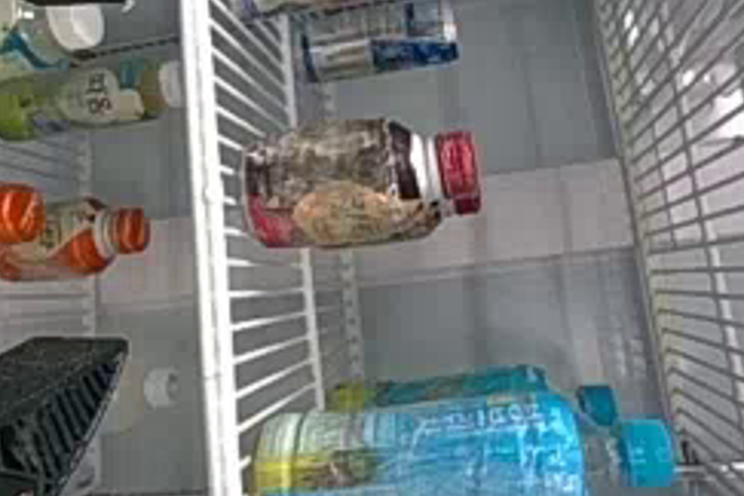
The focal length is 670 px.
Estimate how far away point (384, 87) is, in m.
0.696
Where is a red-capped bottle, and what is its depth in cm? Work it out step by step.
Pixel: (335, 182)
Edge pixels: (243, 183), (479, 183)
Apparent span = 479 - 243 = 236 px
Physical span ~ 13.0 cm
Distance = focal length * physical span / apparent span = 670 * 13.0 / 236 = 36.9 cm
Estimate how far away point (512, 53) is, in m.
0.679
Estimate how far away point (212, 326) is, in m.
0.327
